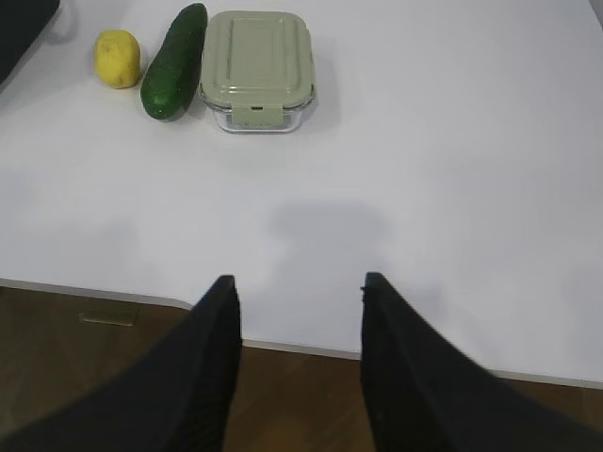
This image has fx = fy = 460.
Is a left pan the correct fix for the lemon being off-centre? Answer in JSON.
=> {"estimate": "yes"}
Which has fewer pixel columns between it and the image's left edge: the lemon or the pale sage-green clip-on lid? Answer in JSON.
=> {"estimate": "the lemon"}
